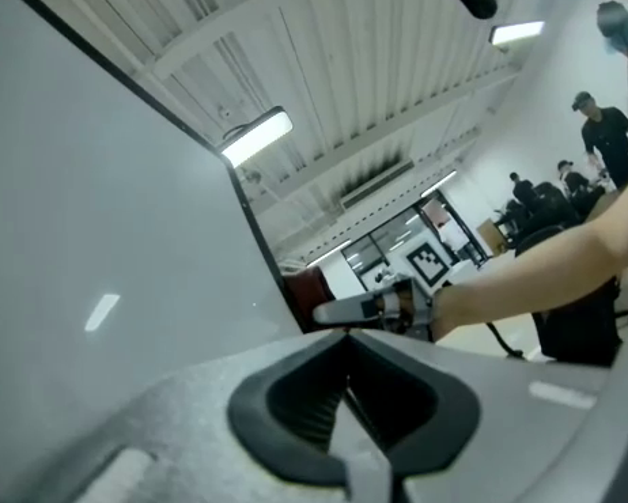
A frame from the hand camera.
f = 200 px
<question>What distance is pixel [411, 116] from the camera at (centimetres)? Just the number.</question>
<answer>182.7</answer>
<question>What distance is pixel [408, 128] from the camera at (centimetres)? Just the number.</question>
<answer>199.2</answer>
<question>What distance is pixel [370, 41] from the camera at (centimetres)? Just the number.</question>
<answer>99.9</answer>
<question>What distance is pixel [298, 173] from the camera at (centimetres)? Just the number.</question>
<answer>217.7</answer>
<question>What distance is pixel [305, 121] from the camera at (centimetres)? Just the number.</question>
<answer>156.0</answer>
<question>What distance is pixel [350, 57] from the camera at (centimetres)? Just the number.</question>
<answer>110.0</answer>
